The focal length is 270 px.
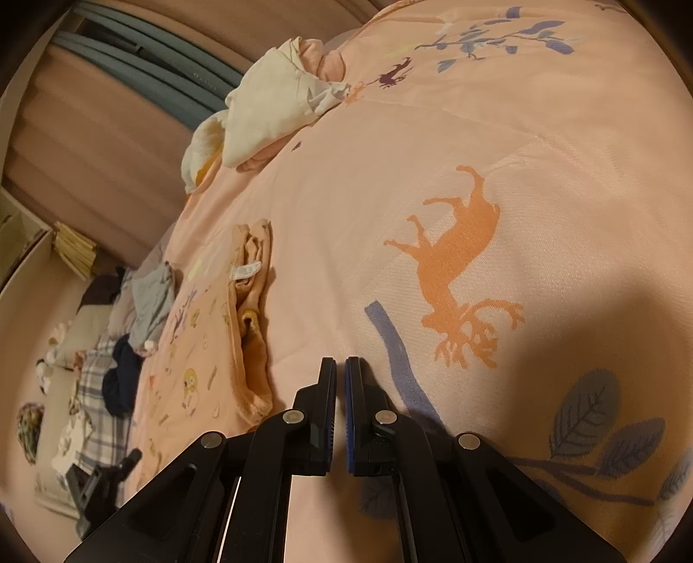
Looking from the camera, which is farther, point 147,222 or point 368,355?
point 147,222

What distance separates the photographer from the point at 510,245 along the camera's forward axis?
0.252 feet

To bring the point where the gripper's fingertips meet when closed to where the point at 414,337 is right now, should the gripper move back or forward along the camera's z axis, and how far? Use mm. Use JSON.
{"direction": "back", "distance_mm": 35}

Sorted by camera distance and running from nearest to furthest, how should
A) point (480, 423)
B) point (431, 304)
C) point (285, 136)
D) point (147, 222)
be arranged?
point (480, 423)
point (431, 304)
point (285, 136)
point (147, 222)

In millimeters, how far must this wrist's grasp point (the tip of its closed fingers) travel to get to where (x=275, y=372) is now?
45

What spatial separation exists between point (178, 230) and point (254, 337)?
27.98 inches

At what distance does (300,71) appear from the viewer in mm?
332

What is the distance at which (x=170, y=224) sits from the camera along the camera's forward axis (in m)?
1.279

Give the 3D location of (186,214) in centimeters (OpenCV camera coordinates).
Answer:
(-46.3, -24.1, 63.9)

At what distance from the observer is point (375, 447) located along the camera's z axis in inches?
2.58

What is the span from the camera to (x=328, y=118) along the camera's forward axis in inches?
11.94

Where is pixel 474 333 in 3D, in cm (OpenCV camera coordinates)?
(4.1, 1.1, 7.9)

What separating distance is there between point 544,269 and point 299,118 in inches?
17.28

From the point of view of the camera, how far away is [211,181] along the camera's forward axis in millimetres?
593

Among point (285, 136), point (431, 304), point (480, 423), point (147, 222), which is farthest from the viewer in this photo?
point (147, 222)

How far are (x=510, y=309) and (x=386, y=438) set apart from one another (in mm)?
54

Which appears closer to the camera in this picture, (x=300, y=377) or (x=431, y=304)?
(x=431, y=304)

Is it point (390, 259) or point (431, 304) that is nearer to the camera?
point (431, 304)

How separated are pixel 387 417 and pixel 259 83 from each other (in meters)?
0.571

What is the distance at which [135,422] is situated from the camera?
0.480 m

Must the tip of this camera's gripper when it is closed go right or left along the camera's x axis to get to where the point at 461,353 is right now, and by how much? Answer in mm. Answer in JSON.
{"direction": "right", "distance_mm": 36}

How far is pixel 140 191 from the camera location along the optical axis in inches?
42.98

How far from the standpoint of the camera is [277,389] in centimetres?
13.7

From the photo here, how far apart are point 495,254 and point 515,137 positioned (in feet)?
0.197

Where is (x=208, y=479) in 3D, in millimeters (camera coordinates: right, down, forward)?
(-33, 43, 46)

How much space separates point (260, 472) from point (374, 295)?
8.4 centimetres

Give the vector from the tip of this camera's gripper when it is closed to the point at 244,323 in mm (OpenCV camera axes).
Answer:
(-68, -20, 35)
